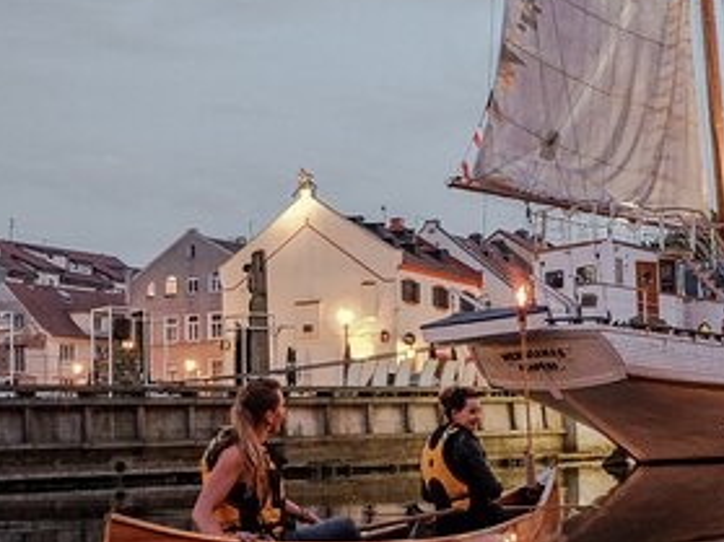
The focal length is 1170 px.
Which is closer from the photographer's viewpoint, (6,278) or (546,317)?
(546,317)

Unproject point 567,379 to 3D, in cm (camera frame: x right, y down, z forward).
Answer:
(474, 253, 2662)

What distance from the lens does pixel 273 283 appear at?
196ft

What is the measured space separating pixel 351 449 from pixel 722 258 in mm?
12696

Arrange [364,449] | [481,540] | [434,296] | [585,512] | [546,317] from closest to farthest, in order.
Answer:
[481,540]
[585,512]
[546,317]
[364,449]
[434,296]

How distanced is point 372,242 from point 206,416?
2287 centimetres

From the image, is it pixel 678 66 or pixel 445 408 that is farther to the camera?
pixel 678 66

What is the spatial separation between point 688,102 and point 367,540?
23.8 m

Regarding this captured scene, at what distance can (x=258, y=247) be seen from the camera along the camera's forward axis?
59542mm

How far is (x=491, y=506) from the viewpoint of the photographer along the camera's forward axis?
1140 cm

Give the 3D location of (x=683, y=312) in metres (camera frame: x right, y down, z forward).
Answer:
(7.81, 1.01, 27.63)

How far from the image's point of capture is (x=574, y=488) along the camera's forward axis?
2602 centimetres

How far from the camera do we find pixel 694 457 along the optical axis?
29968 millimetres

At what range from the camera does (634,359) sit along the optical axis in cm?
2561

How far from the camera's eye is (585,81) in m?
28.9

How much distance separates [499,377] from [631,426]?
3.59 m

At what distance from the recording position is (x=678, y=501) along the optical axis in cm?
1973

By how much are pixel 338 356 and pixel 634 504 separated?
37.9 meters

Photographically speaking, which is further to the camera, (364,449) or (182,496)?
(364,449)

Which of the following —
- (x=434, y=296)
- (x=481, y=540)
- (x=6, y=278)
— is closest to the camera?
(x=481, y=540)

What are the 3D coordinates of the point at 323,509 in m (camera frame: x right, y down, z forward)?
(-0.75, 4.82, 23.80)

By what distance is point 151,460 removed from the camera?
32.9m

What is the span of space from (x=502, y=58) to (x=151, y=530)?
21303 mm
